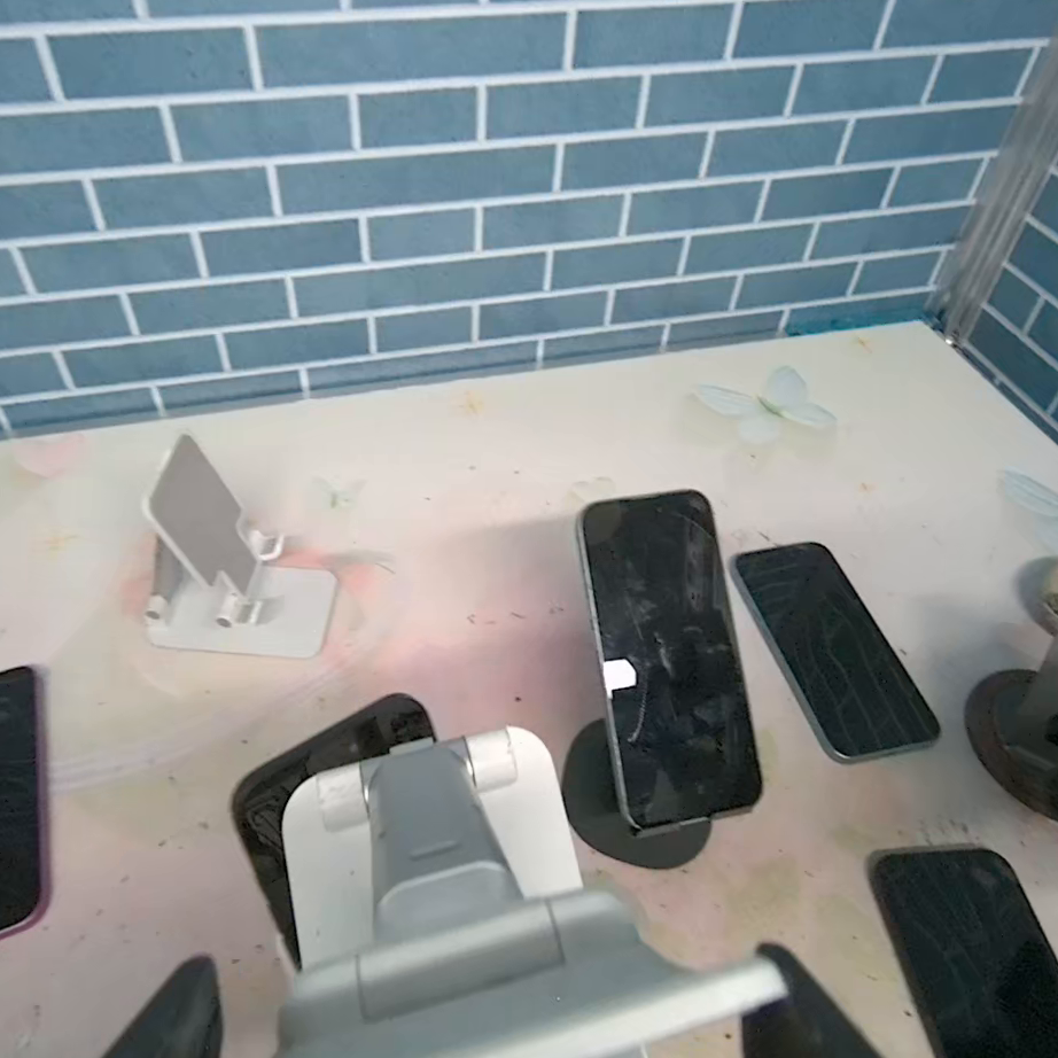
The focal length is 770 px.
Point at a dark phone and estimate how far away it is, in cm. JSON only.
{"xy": [853, 685], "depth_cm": 46.9}
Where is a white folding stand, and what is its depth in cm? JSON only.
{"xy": [225, 604], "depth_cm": 46.2}
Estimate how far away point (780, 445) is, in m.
0.627
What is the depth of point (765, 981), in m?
0.081
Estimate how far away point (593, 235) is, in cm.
65.2
